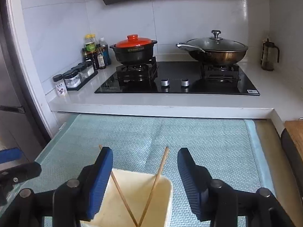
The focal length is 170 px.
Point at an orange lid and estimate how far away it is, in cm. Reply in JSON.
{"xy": [133, 42], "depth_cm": 80.8}
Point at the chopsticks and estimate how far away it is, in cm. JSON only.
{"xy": [150, 196], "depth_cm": 28.5}
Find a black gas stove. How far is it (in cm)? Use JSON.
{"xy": [174, 81], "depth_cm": 78.6}
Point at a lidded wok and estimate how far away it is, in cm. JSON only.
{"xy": [215, 51], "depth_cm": 63.2}
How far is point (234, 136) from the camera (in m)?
0.506
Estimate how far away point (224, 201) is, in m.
0.067
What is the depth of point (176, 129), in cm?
58.2
